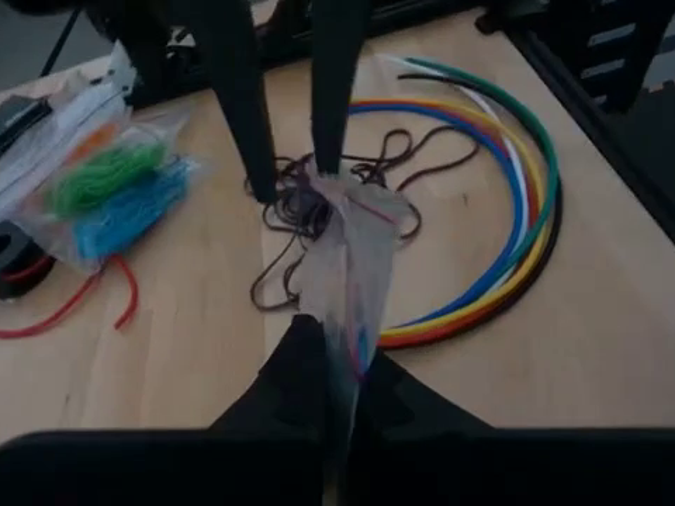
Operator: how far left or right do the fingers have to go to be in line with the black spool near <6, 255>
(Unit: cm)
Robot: 24.4 cm left
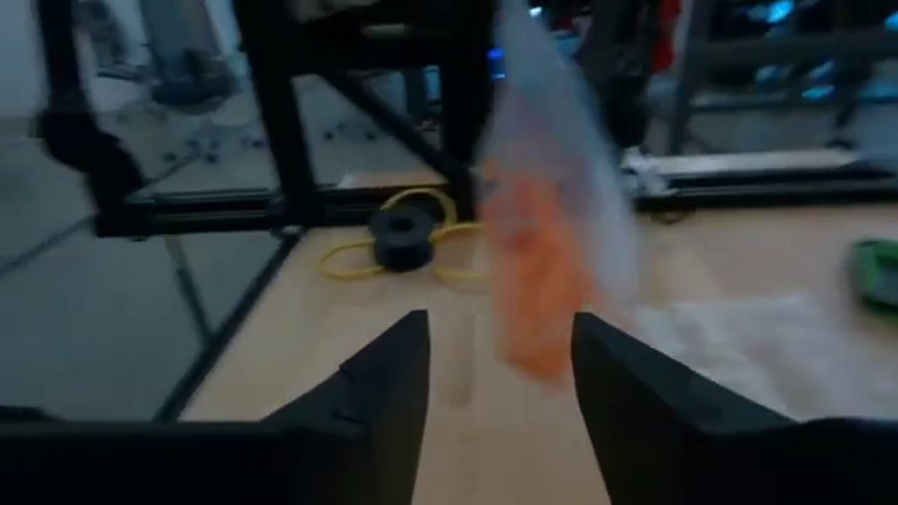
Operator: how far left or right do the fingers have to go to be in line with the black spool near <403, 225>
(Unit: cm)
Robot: 6.0 cm left
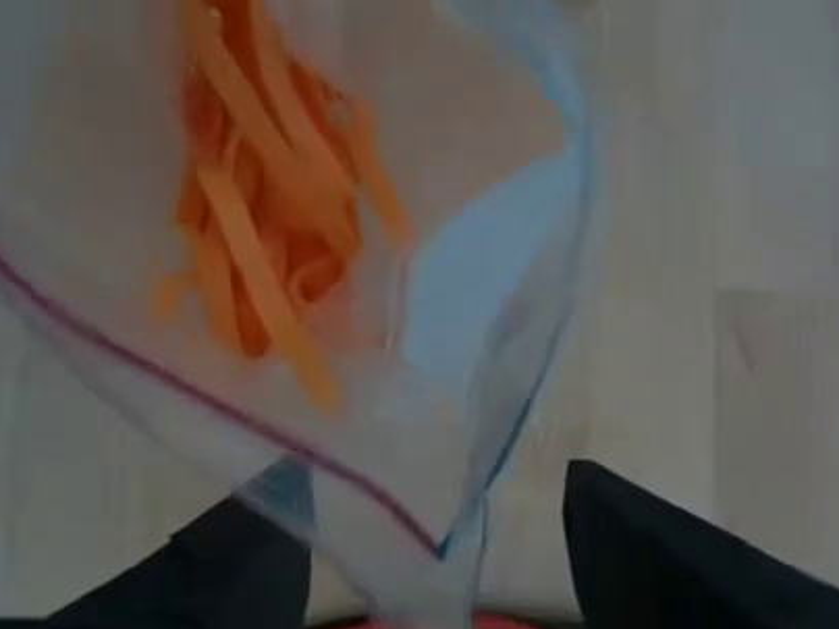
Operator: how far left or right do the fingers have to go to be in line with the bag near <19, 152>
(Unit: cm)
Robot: 11.4 cm left
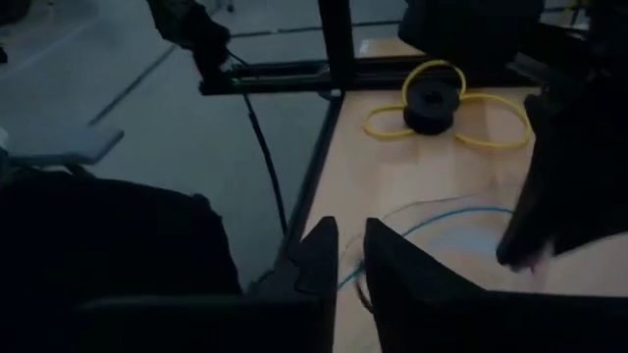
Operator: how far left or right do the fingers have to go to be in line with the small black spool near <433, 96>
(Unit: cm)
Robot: 14.3 cm right
